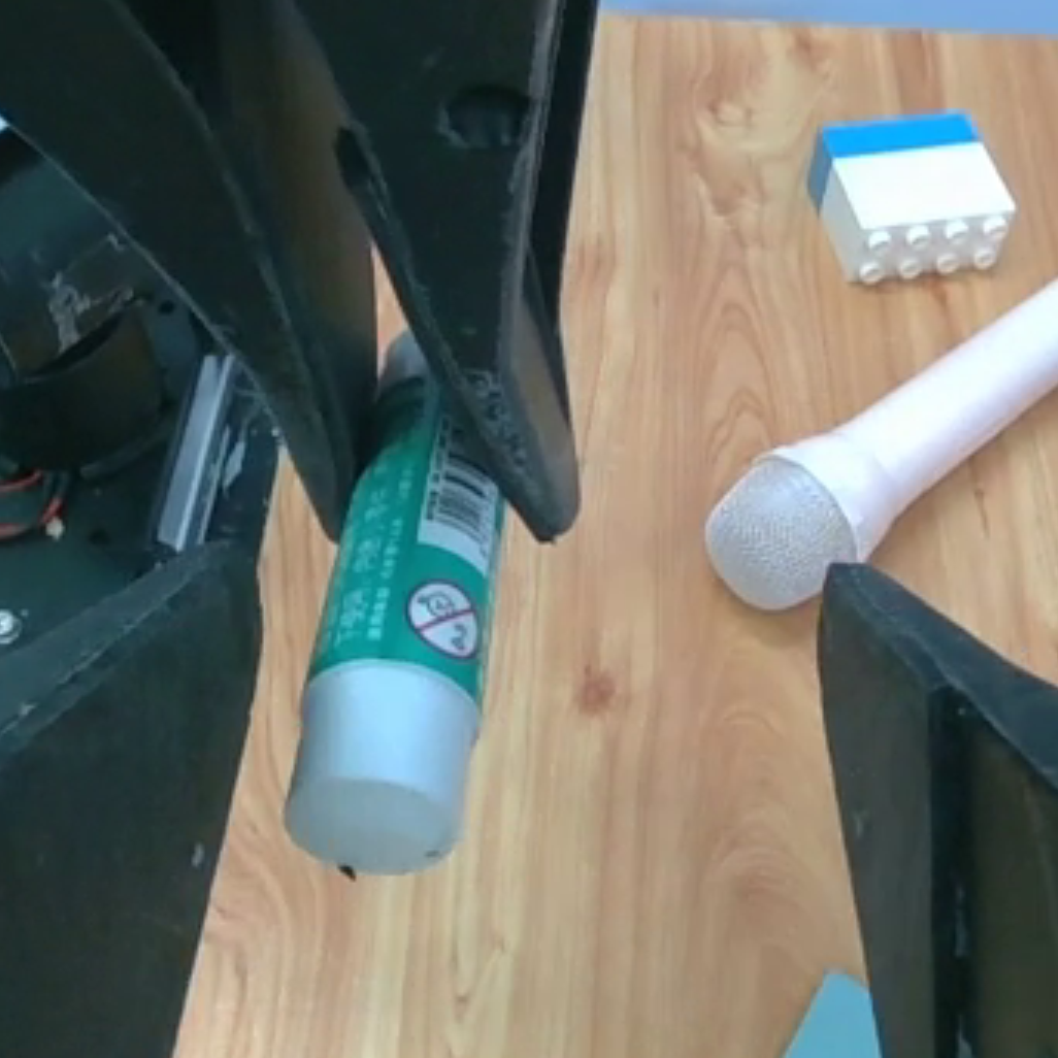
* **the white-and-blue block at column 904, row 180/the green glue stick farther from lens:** white-and-blue block
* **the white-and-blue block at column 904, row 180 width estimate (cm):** 7
